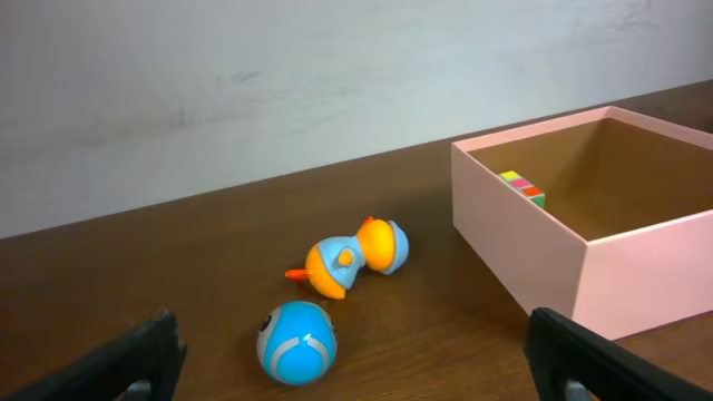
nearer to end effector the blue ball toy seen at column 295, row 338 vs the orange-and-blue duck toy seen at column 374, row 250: the blue ball toy
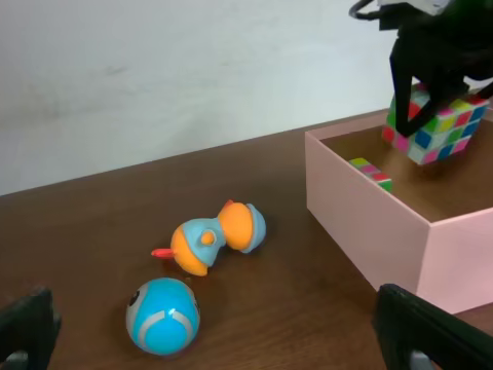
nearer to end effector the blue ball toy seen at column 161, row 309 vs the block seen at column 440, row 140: the blue ball toy
